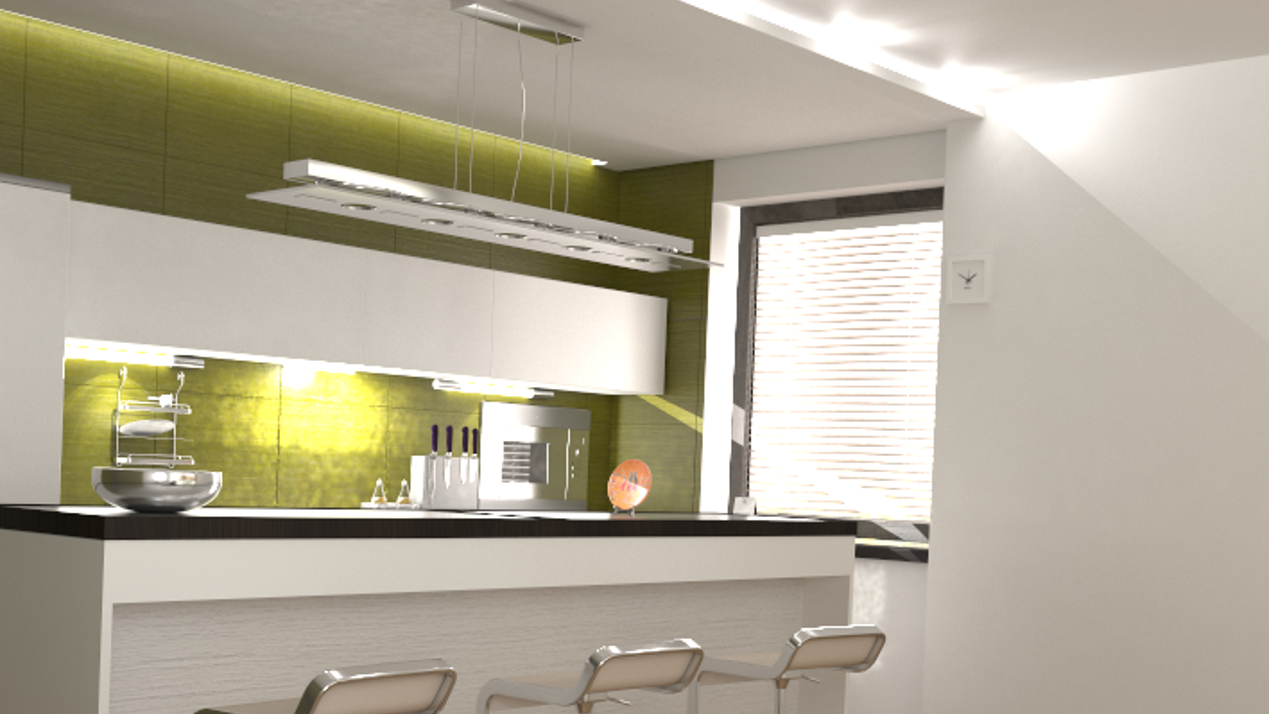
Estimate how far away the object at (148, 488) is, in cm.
399.3
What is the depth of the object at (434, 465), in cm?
639.7
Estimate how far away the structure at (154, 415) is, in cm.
556.6
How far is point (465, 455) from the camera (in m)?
6.516
